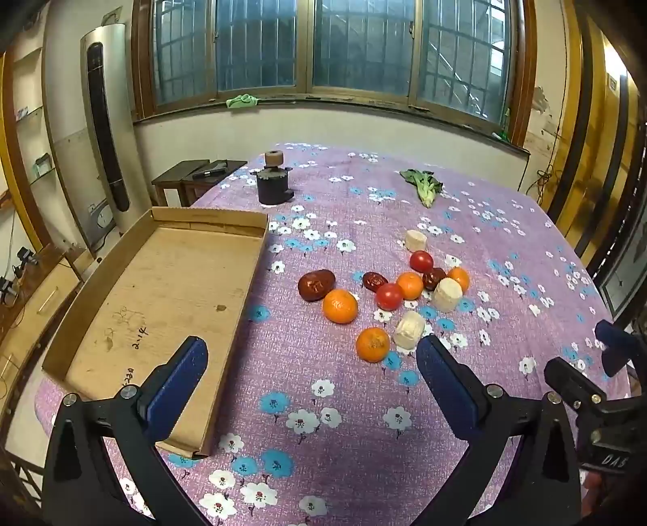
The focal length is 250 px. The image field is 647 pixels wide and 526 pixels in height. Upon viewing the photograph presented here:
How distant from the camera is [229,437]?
16.1 centimetres

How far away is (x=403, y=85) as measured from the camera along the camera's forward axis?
3.582ft

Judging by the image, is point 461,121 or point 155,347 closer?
point 155,347

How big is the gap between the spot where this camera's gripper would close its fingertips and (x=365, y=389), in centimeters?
11.3

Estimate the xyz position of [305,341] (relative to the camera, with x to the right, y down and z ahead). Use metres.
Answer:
(-0.005, 0.074, 0.236)

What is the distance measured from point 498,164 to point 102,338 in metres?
1.720

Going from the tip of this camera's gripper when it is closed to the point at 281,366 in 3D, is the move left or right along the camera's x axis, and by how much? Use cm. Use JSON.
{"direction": "left", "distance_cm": 2.7}

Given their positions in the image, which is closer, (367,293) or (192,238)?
(367,293)

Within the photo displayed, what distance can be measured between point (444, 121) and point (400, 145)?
0.300 metres

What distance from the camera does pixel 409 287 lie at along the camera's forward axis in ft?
0.878

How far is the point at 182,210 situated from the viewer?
1.101 feet

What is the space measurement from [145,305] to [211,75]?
5.615 feet

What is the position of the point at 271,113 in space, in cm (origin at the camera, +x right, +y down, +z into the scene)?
(-22.8, -88.0, 124.7)

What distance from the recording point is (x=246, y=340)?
234mm

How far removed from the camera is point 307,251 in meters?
0.335

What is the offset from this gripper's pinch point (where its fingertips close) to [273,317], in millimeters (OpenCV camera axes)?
(-40, 20, 126)

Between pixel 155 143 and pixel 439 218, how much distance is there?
1982 millimetres

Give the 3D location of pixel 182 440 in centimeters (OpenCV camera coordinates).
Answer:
(-10.7, 14.6, 14.9)

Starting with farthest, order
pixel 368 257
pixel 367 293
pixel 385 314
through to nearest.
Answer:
1. pixel 368 257
2. pixel 367 293
3. pixel 385 314

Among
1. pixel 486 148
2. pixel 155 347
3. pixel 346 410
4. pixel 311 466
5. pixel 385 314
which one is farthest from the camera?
pixel 486 148

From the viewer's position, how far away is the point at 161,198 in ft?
4.473

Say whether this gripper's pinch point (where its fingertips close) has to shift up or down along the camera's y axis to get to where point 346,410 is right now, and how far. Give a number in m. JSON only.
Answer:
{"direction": "down", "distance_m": 0.087}

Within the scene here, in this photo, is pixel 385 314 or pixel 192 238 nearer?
pixel 385 314

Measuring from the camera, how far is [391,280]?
301 millimetres

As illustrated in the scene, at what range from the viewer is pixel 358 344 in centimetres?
21.6

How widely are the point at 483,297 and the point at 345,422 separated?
0.807 feet

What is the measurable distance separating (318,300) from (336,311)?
0.132ft
